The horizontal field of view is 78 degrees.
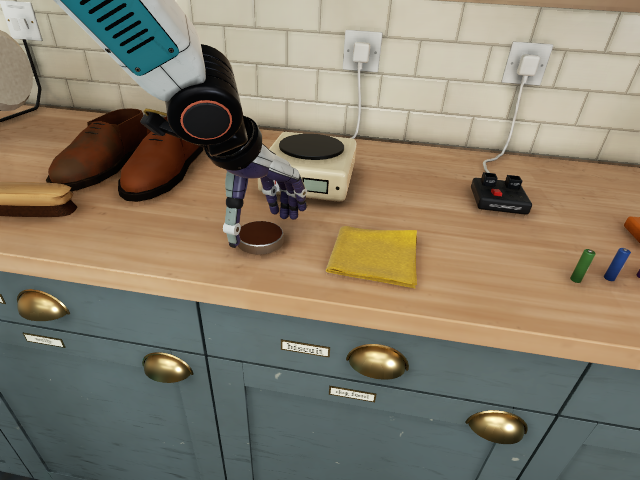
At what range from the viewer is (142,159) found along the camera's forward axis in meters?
0.711

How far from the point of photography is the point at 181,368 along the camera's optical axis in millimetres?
670

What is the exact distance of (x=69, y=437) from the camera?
35.69 inches

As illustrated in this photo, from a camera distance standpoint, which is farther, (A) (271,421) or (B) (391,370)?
(A) (271,421)

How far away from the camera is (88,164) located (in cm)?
71.7

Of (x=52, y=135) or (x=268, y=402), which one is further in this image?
(x=52, y=135)

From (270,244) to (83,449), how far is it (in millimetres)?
769

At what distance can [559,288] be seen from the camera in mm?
539

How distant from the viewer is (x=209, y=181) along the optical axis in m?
0.764

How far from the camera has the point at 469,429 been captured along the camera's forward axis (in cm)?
65.4

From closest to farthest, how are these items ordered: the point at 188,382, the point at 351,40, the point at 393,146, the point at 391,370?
the point at 391,370
the point at 188,382
the point at 351,40
the point at 393,146

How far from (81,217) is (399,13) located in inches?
29.43

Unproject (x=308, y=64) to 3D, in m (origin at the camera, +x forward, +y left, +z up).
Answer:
(0.945, 0.027, 0.416)

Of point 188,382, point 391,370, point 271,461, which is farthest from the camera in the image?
point 271,461

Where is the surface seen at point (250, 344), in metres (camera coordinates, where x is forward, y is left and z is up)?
(0.622, 0.108, -0.163)

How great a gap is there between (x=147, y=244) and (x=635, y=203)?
886mm

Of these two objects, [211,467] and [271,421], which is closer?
[271,421]

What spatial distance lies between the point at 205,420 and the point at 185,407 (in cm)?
4.7

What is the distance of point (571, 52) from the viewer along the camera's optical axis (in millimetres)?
847

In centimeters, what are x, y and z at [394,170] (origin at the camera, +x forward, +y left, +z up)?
(85.1, -15.9, 14.8)

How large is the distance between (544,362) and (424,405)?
192 mm

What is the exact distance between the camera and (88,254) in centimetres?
55.3

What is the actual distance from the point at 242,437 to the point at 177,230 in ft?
1.421
